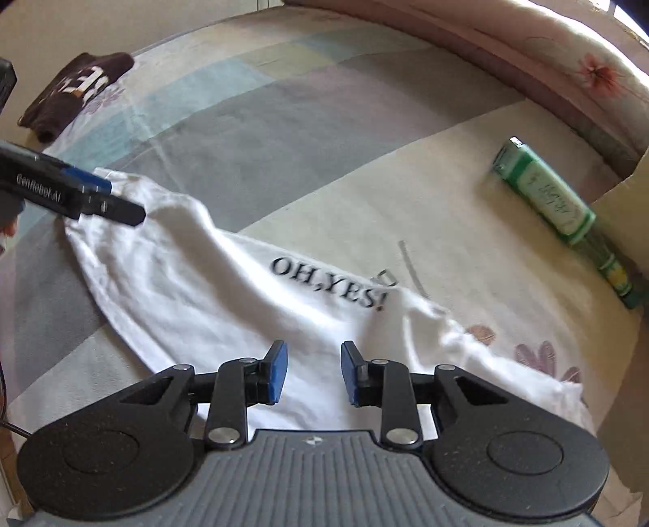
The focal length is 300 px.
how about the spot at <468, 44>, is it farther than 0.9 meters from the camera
no
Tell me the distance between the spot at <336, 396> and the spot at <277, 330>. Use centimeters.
6.1
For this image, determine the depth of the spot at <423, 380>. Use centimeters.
8.9
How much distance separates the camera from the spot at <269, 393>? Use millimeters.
95
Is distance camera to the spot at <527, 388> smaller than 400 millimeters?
yes
